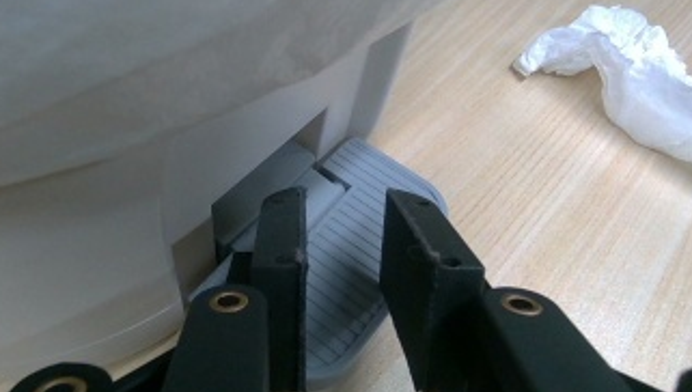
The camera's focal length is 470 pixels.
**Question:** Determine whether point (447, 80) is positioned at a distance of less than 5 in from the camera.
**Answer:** No.

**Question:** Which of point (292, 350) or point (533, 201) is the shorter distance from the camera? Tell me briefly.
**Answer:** Point (292, 350), I think.

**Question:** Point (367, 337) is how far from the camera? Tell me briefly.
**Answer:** It's roughly 3.7 in from the lens.

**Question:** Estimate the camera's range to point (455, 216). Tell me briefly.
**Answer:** Point (455, 216) sits about 5.7 in away.

